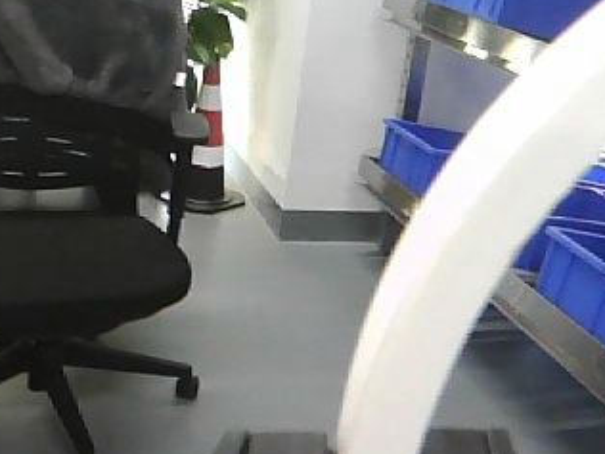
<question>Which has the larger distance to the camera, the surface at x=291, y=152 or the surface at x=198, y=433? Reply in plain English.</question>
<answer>The surface at x=291, y=152 is the more distant one.</answer>
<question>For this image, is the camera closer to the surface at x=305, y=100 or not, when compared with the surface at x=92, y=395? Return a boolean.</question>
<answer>false</answer>
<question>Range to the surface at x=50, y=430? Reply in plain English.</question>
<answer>Maybe 2.08 metres.</answer>
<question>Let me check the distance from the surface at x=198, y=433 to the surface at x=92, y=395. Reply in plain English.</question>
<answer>Around 0.28 metres.</answer>
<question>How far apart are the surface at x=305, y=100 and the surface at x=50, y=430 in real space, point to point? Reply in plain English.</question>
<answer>Looks like 1.42 metres.</answer>
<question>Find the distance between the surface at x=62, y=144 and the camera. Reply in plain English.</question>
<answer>It's roughly 2.18 metres from the lens.</answer>
